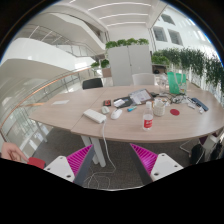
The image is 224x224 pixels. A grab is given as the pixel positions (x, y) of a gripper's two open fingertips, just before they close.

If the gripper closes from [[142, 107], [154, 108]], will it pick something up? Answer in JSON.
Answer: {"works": true}

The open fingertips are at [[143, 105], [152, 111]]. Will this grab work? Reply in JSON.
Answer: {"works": true}

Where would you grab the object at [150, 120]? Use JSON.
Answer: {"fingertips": [[144, 107], [152, 109]]}

